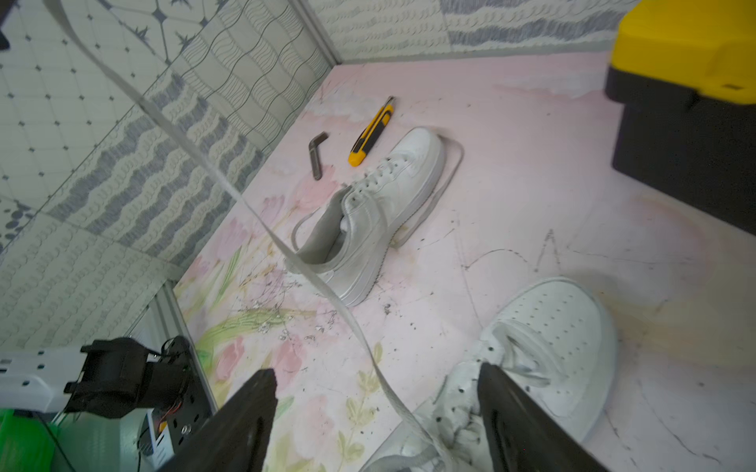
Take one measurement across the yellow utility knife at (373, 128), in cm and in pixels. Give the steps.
True span: about 15.6 cm
Edge pixels: (350, 164), (395, 98)
Span in the image = sqrt((395 - 350)^2 + (164 - 98)^2) = 80 px
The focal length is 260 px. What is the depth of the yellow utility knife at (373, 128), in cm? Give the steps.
Depth = focal length * true span / span in the image = 260 * 15.6 / 80 = 50.7 cm
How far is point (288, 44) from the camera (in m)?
0.699
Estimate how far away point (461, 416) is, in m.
0.178
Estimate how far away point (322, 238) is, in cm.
33.7
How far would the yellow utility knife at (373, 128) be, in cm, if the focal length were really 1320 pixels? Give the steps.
Depth = focal length * true span / span in the image = 1320 * 15.6 / 80 = 257.4 cm
